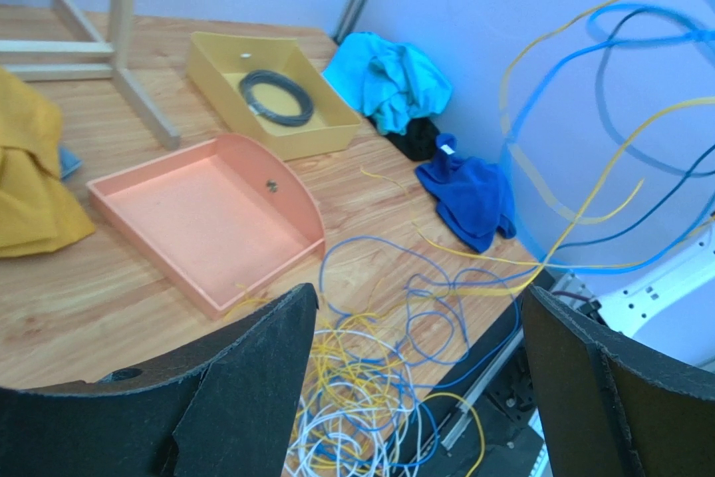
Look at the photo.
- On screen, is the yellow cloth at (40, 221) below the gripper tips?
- No.
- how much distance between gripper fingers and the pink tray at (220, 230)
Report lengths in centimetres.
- I estimate 42.2 centimetres.
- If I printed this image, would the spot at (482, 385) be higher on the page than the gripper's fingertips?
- No.
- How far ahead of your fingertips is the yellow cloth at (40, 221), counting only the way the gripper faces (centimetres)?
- 15.3 centimetres forward.
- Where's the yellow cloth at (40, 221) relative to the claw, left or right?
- My answer: left.
